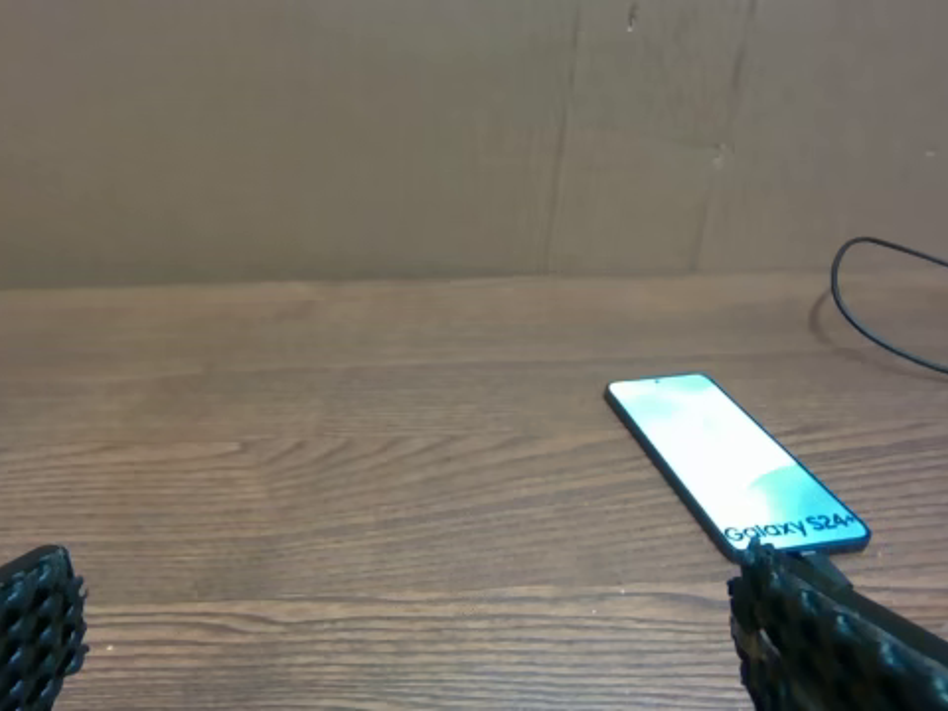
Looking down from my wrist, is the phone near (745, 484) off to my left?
No.

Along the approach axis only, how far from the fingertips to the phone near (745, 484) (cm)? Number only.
21.1

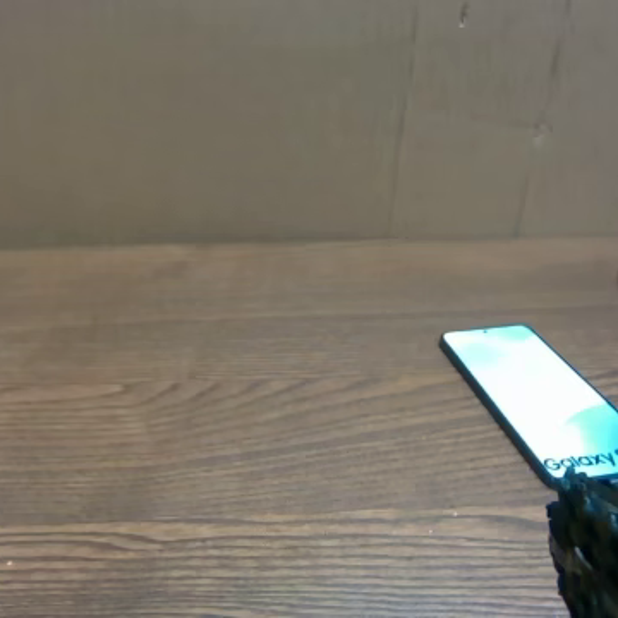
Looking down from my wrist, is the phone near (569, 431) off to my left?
No.

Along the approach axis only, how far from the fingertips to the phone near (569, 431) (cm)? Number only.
20.2

